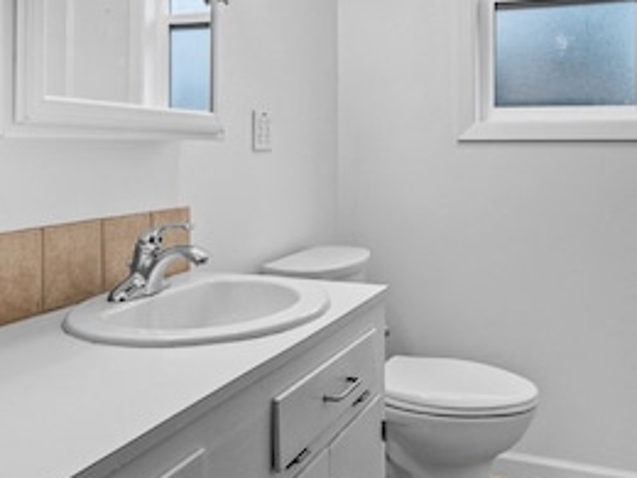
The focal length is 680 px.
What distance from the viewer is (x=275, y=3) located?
202 centimetres

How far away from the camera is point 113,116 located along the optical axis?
126 centimetres

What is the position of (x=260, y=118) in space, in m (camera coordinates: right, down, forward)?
(-0.17, -0.36, 1.98)

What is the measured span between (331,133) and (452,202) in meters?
0.51

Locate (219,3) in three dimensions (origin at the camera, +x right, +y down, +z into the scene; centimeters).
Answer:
(-24, -58, 161)

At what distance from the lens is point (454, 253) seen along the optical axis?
2.41 m

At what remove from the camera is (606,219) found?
2.19 m

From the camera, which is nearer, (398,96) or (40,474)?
(40,474)

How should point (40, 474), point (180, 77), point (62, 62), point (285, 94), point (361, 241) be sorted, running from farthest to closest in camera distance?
point (361, 241), point (285, 94), point (180, 77), point (62, 62), point (40, 474)

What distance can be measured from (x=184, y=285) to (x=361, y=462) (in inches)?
19.9

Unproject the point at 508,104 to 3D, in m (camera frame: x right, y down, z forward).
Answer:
(0.69, -0.49, 2.37)

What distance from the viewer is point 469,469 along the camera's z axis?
6.38ft

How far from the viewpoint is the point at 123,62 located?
1.31 metres

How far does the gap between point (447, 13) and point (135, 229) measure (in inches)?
55.5

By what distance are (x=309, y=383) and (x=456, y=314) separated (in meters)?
1.37

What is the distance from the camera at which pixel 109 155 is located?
4.61ft

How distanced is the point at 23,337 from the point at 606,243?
1.78m

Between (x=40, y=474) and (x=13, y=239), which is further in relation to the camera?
(x=13, y=239)

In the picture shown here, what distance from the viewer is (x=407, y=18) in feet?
7.75

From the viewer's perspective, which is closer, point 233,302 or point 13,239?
point 13,239

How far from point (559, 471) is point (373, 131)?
1322 mm

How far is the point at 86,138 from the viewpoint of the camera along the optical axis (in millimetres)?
1257

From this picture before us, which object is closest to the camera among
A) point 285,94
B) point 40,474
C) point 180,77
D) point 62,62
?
point 40,474
